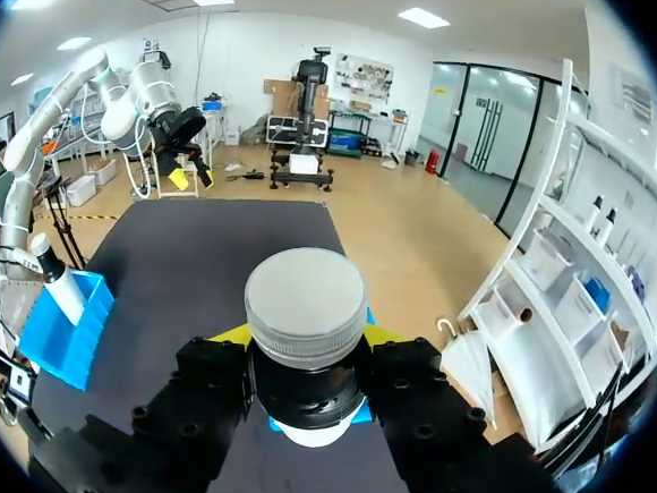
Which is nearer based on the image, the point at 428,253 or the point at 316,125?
the point at 428,253

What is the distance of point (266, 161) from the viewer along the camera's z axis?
120.71 inches

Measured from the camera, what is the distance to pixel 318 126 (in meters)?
3.271

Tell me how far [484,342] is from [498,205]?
8.581ft

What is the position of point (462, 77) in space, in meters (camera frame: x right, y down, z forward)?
(2.438, -2.960, 2.967)

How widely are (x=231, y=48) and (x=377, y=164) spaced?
3225 millimetres

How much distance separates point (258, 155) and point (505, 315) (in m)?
3.421

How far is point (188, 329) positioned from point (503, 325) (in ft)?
4.797

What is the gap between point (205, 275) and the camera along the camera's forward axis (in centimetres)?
46.7

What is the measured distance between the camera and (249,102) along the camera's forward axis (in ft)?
11.057

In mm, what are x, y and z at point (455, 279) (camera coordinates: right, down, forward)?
(1076, 285, 1812)

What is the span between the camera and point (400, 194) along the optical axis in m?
2.939

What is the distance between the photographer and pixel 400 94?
3.822 metres

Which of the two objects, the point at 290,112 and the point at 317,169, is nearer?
the point at 317,169

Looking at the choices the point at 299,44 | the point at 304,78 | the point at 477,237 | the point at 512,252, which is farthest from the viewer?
the point at 299,44

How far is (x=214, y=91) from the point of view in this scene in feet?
10.057

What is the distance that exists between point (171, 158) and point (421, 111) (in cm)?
507.7

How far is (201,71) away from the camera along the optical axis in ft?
9.084

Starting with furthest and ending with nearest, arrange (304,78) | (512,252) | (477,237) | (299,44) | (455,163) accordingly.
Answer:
(455,163) → (299,44) → (477,237) → (304,78) → (512,252)

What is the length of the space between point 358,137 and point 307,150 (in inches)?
69.30

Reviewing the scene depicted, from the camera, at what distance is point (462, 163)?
3.479 meters

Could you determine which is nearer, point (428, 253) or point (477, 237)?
point (428, 253)

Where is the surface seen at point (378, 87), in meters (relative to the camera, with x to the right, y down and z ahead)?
(0.969, -2.936, 3.684)
